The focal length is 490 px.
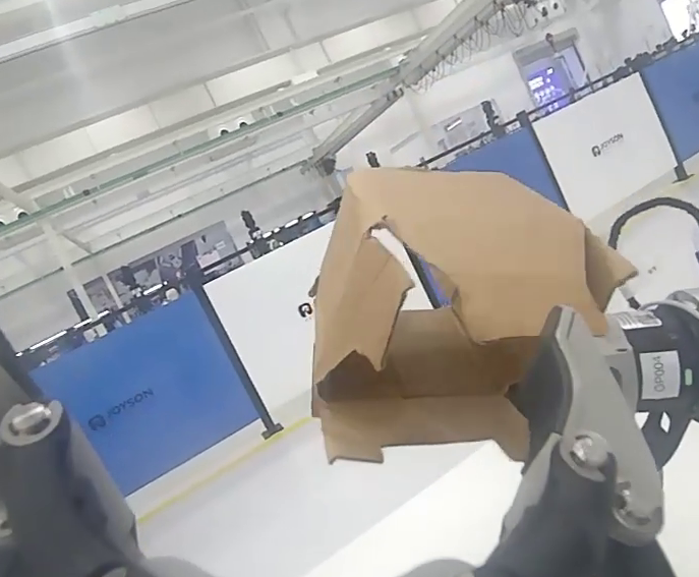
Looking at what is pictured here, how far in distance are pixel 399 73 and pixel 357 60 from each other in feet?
1.878

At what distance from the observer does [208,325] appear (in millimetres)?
3130

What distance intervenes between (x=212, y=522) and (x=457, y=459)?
135.0 cm

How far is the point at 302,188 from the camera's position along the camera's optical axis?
600.3 centimetres

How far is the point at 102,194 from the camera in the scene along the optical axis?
18.576ft

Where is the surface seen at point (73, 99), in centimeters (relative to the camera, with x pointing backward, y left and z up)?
(-500.1, 299.7, 206.4)

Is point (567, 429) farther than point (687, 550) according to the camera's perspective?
No

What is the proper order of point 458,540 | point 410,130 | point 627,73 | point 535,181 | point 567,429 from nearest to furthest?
point 567,429 → point 458,540 → point 535,181 → point 627,73 → point 410,130

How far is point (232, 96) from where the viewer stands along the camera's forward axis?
6.063 meters

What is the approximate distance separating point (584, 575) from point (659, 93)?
531.6cm

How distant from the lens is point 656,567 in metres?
0.077

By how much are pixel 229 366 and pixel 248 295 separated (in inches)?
19.24

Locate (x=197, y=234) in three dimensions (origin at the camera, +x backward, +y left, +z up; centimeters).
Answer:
(-571.1, 181.2, 64.7)

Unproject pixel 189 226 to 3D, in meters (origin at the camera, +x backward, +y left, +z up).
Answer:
(-5.750, 1.926, 0.751)

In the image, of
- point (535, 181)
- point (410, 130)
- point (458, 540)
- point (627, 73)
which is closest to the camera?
point (458, 540)

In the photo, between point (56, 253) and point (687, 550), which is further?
point (56, 253)

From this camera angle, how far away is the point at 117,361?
293.8cm

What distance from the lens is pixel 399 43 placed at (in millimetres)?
6421

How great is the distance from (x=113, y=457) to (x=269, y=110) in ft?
15.524

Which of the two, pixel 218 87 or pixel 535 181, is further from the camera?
pixel 218 87

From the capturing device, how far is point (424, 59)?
6.385m

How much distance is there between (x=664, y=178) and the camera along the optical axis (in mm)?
4335

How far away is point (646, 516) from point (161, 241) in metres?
6.090
